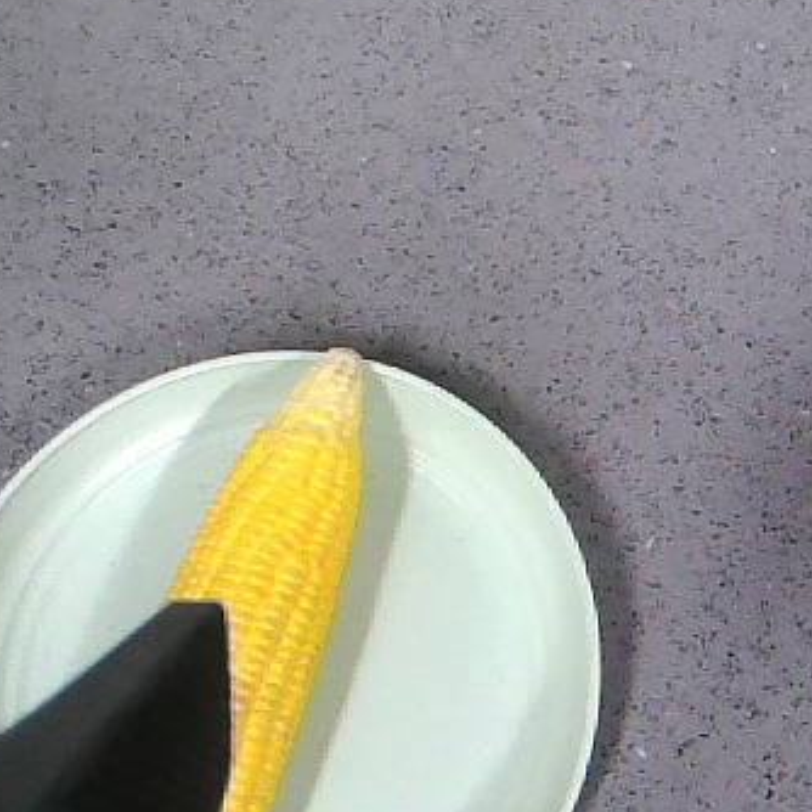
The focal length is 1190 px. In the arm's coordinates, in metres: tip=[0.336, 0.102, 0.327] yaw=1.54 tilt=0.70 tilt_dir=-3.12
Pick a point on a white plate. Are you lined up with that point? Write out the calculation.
White plate: pixel (441, 752)
Spot straight below the gripper: (561, 765)
Offset right in the image ≈ -0.035 m
Offset up in the image ≈ 0.004 m
Image right, in the arm's axes = (cos(yaw), sin(yaw)) = (cos(1.54), sin(1.54)) = (0.031, 1.000)
Image up, in the arm's axes = (-sin(yaw), cos(yaw)) = (-1.000, 0.031)
Move = offset right × image right + offset up × image up = -0.035 × (0.031, 1.000) + 0.004 × (-1.000, 0.031) = (-0.005, -0.035) m
New position = tip + move = (0.336, 0.102) + (-0.005, -0.035) = (0.331, 0.067) m
Distance to move = √((-0.005)² + (-0.035)²) = 0.035 m
Lined up (within 0.02 m)? 0.035 ≥ 0.02, so no
